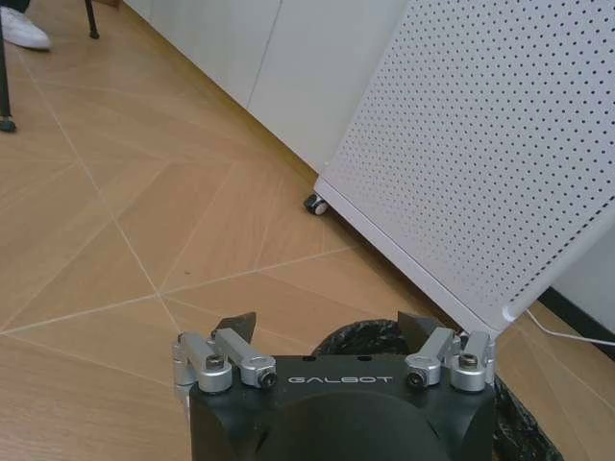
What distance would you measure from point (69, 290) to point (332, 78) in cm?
76.1

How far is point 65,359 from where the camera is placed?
47.4cm

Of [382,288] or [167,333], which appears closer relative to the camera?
[167,333]

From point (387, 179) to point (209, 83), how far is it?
92.6cm

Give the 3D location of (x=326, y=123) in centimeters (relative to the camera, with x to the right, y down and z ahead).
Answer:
(4.6, -29.7, 100.8)

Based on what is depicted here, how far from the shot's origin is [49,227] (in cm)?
62.8

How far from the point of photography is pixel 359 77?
3.000ft

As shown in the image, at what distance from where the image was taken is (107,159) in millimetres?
838

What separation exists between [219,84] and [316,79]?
18.03 inches

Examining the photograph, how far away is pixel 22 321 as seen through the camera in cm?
48.9

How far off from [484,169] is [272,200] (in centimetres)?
51.5

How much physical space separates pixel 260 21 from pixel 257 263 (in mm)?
776

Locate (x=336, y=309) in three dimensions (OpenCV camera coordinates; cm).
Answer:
(5.6, 14.9, 75.7)

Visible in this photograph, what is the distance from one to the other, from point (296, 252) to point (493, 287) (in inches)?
16.13

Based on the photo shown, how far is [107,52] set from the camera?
133.4 centimetres

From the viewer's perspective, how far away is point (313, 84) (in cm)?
101.7

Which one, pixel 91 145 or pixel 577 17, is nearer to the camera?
pixel 577 17

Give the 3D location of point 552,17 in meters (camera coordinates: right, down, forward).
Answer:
(0.389, -0.347, 0.601)

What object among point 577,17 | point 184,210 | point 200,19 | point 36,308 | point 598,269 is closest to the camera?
point 36,308

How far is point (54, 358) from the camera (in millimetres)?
469

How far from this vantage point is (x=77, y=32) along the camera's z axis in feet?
4.486

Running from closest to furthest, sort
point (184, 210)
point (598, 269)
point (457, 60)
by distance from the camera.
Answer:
1. point (457, 60)
2. point (184, 210)
3. point (598, 269)
